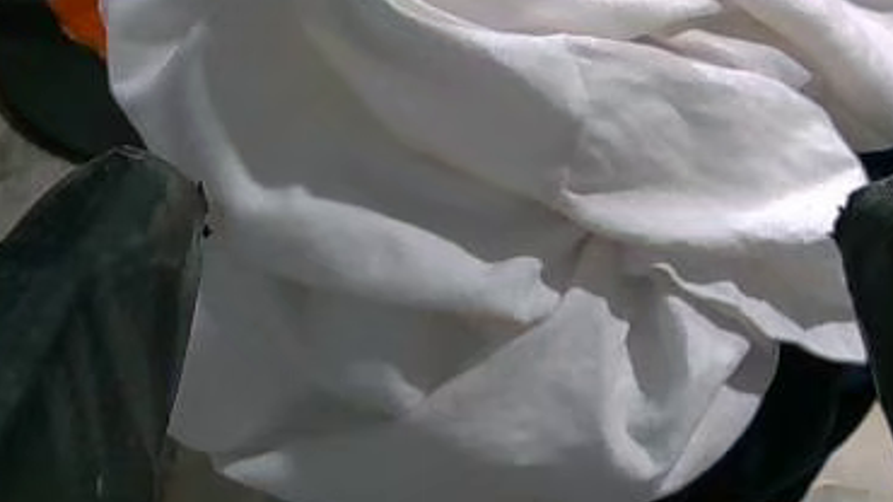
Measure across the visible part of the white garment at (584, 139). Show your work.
Physical size ≈ 22.3 cm
Edges: (120, 97), (858, 164)
Apparent size = √((858 − 120)² + (164 − 97)²) = 741 px
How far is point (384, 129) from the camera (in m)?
0.251
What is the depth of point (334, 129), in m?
0.260
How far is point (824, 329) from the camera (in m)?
0.287
